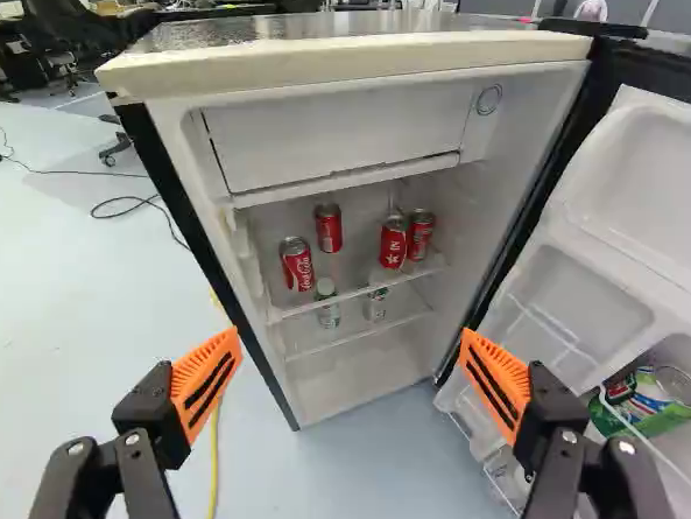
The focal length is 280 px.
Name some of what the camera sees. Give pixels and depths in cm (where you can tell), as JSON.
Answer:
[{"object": "bottle", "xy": [328, 310]}, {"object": "open fridge", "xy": [351, 60], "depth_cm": 22.1}, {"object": "green can pack", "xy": [655, 404], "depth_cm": 27.4}]

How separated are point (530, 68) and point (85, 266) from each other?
160.9cm

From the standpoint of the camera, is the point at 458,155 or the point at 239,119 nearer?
the point at 239,119

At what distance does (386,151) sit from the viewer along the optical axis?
380 millimetres

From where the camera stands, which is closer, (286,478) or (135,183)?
(286,478)

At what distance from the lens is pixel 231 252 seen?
11.98 inches

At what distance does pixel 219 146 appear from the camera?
30.2 cm

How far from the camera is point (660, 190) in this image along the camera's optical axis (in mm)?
271

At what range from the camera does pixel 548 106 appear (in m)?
0.336

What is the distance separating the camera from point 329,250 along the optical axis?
63.5 cm

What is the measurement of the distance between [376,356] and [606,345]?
2.003 ft

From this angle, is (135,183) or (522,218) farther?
(135,183)

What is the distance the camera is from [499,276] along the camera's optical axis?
49.1cm

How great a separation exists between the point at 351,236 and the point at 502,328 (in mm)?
446

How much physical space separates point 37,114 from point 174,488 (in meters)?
4.191

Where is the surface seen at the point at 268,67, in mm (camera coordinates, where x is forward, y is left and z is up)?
(207, 55, 138)

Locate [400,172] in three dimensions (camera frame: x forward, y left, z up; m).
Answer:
(0.415, -0.081, 0.128)

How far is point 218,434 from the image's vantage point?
0.703 m
